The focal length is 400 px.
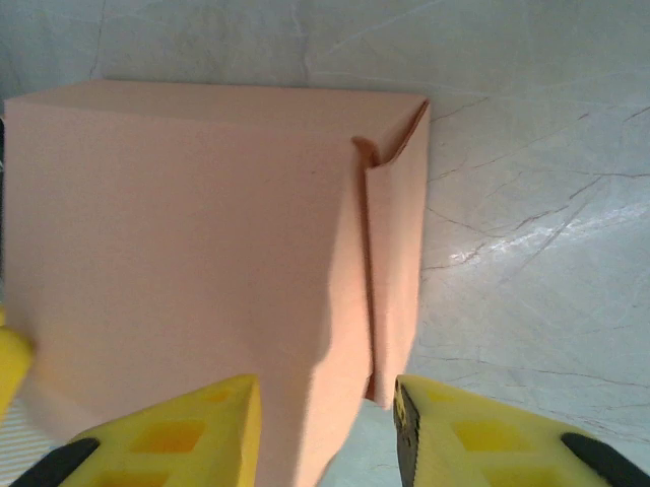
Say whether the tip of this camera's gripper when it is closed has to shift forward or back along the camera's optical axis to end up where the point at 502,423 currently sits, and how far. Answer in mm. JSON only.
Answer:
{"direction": "back", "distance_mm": 24}

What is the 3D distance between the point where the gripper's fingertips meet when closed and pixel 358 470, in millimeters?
255

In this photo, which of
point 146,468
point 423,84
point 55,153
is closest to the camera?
point 146,468

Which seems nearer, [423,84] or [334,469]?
[423,84]

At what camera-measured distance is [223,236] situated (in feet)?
0.356

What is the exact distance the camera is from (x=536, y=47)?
0.094 metres

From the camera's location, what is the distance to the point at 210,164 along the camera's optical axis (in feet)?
0.344

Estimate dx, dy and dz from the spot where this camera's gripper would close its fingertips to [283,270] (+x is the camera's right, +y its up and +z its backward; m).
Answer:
(-0.011, 0.029, -0.010)

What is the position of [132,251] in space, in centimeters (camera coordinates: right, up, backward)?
(-5.9, -0.2, -12.6)

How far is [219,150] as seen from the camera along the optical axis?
103mm

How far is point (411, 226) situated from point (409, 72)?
4.5 centimetres

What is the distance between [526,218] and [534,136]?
0.086 ft

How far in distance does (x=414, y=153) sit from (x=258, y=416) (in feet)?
0.252

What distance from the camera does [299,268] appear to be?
10.0 cm

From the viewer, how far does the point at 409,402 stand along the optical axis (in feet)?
0.251

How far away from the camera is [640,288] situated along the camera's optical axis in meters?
0.117

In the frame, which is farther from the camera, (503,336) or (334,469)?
(334,469)

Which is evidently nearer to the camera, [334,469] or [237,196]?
[237,196]

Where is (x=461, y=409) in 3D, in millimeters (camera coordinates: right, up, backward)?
(26, -30, -72)

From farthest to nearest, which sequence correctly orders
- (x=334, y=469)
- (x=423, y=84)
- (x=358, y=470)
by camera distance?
(x=334, y=469) > (x=358, y=470) > (x=423, y=84)

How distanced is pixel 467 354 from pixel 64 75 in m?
0.224

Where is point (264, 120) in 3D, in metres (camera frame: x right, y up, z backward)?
(-0.014, 0.031, -0.100)

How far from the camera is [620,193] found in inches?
4.11

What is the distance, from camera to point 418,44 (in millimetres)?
106

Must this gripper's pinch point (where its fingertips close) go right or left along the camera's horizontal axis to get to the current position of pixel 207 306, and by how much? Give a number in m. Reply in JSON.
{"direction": "left", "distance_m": 0.035}

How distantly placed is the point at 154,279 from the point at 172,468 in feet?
0.253

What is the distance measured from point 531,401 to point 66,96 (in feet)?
0.716
